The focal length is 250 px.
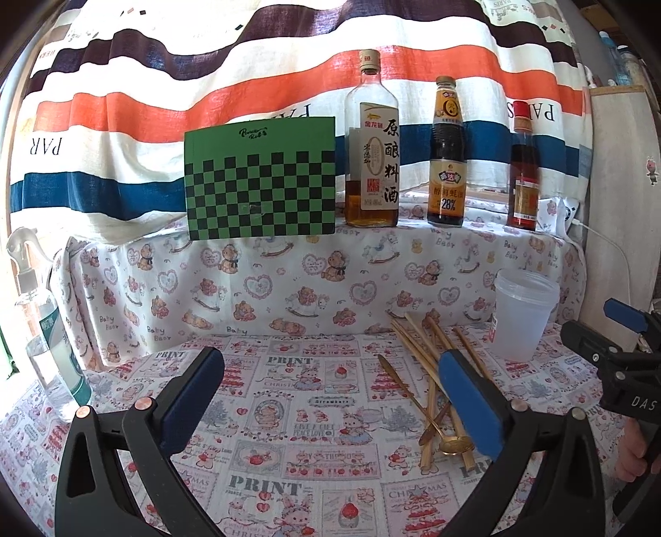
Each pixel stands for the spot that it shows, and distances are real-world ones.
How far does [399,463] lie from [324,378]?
5.05 inches

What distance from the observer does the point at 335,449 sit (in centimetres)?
17.2

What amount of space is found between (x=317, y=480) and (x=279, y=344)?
20.1 cm

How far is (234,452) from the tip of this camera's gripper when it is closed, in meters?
0.138

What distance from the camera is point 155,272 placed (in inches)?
11.55

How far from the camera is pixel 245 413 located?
8.12 inches

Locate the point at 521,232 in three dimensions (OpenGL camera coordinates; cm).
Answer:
(31.9, 7.2, -32.7)

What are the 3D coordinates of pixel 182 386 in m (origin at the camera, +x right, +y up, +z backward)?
(-0.050, -0.037, -0.070)

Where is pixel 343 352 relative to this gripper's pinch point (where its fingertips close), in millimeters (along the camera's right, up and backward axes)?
(18, -61, -178)

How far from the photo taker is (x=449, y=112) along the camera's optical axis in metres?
0.287

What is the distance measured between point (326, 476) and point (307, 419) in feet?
0.211

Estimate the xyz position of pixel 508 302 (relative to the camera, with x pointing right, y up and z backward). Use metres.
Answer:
(0.216, -0.032, -0.249)

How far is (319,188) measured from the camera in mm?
261

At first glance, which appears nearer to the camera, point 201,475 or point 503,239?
point 201,475

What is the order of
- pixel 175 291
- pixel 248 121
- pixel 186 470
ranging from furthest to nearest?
1. pixel 175 291
2. pixel 248 121
3. pixel 186 470

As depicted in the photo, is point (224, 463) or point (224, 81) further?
point (224, 81)

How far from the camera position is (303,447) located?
173 mm

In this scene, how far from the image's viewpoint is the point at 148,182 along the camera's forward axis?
0.275m

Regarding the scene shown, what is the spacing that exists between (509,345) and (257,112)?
0.496m

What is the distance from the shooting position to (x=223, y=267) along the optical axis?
304 mm

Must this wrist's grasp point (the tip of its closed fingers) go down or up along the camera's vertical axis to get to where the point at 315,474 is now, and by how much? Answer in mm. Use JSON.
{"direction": "down", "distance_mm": 114}

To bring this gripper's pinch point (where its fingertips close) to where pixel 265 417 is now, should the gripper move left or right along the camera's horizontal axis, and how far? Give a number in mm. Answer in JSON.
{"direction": "left", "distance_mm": 58}

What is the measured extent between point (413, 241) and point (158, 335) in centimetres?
39.1

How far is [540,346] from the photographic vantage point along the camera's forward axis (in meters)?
0.274

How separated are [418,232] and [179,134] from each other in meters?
0.371

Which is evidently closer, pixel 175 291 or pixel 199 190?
pixel 199 190

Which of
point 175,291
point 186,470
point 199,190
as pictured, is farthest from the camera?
point 175,291
